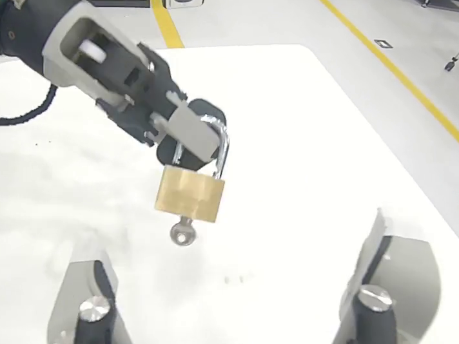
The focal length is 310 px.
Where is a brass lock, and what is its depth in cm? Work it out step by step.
Pixel: (191, 193)
Endpoints: (163, 173), (223, 188)
Apparent size = √((223 - 163)² + (188 - 173)²) = 62 px
True size ≈ 4.3 cm
Distance from the camera = focal length × true size / apparent size = 310 × 4.3 / 62 = 21.5 cm
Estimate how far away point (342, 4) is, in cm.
285.9
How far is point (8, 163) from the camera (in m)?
0.387
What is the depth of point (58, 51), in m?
0.166
